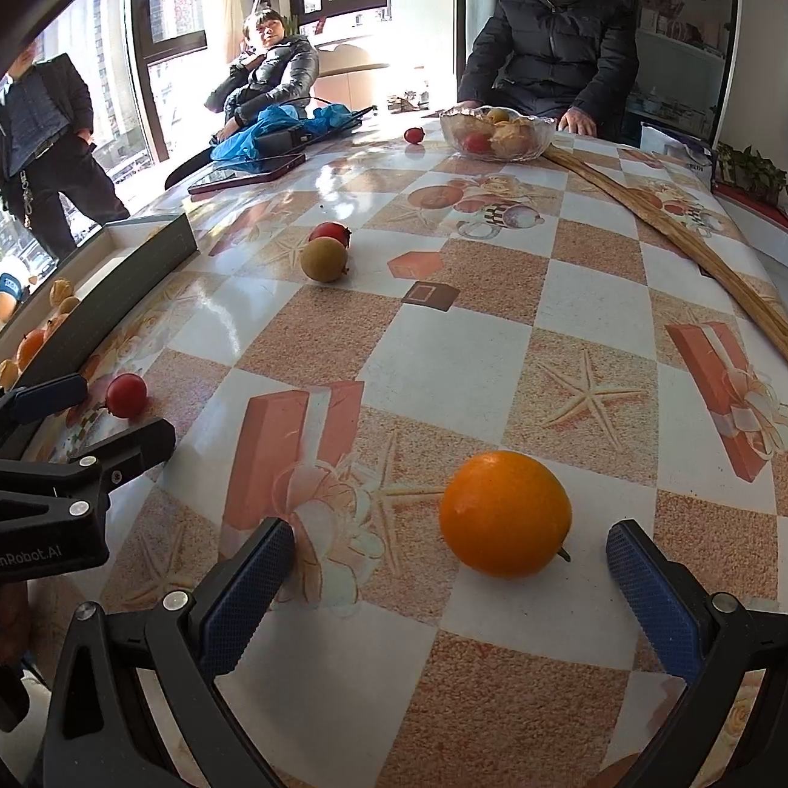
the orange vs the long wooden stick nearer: The orange.
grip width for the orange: 0.03 m.
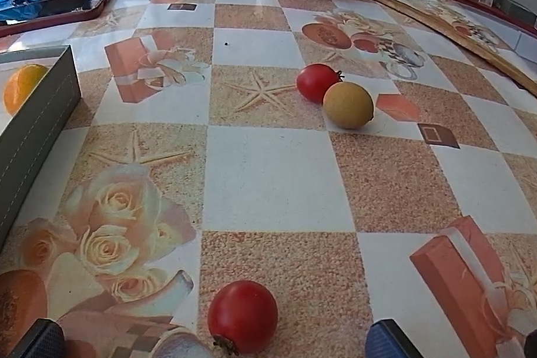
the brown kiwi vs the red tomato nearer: The red tomato.
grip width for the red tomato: 0.02 m.
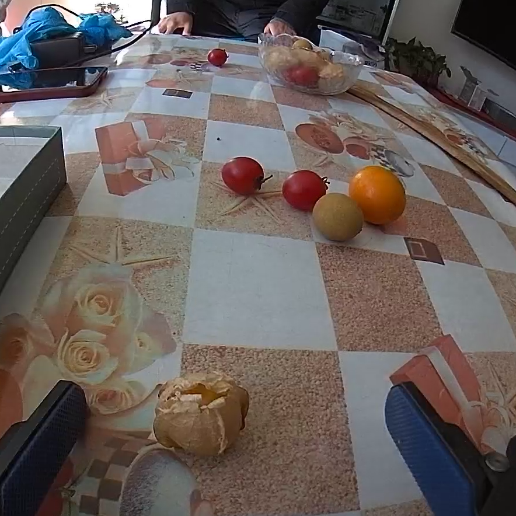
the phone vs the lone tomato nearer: The phone.
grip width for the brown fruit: 0.03 m.
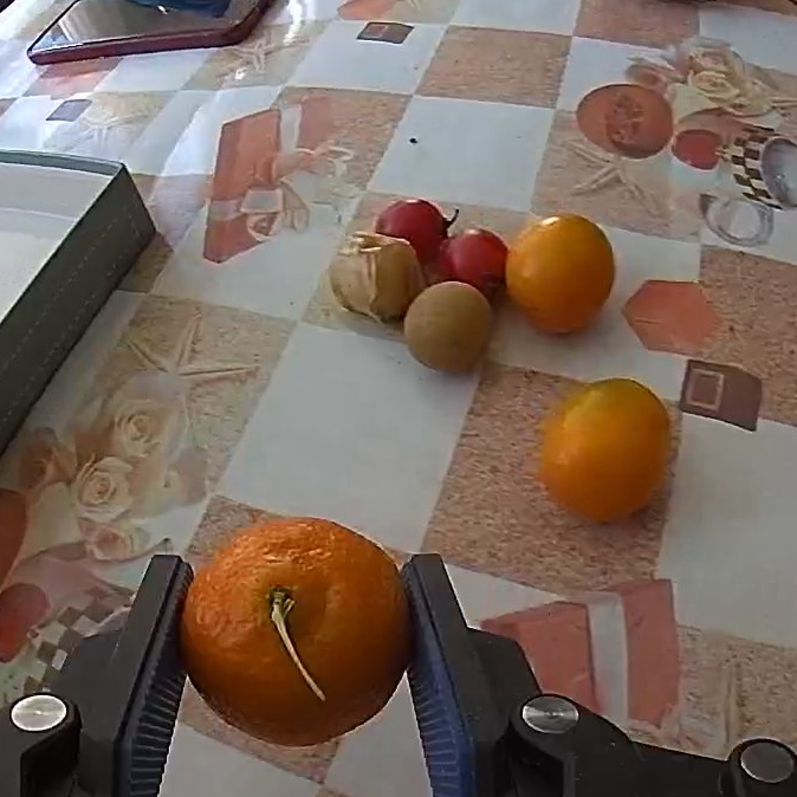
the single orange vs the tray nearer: The single orange.
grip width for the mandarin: 0.03 m.
